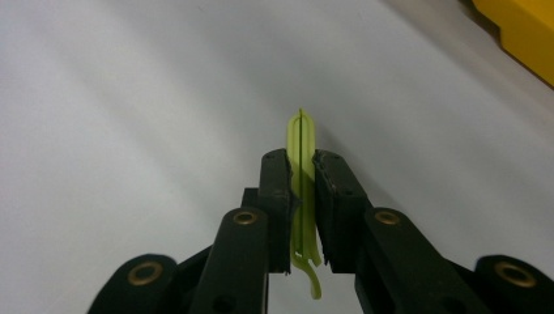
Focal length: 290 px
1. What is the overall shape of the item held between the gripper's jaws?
It is long and narrow, with a curved tail at its lower end.
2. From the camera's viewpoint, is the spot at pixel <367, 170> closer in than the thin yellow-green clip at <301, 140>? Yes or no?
No
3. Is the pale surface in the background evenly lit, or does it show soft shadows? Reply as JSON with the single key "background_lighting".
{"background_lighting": "soft shadows"}
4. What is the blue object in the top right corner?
It's yellow, not blue; only part of it shows.
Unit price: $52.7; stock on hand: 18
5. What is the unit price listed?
$52.7
